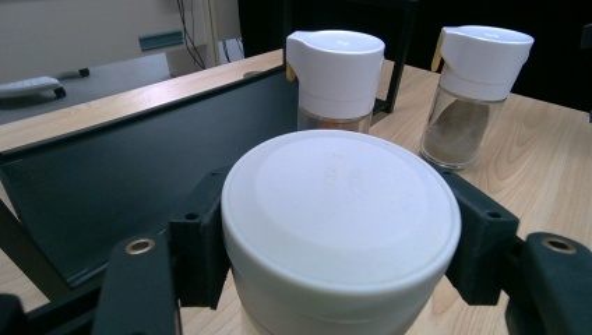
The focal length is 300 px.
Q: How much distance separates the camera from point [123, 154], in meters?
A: 0.341 meters.
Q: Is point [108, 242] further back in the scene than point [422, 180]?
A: Yes.
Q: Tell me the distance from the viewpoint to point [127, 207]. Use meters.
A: 0.276 meters.
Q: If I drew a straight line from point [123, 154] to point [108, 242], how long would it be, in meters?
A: 0.130 meters.
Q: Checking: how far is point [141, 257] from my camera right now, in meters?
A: 0.062 meters.
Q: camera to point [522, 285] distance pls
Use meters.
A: 0.065 meters.
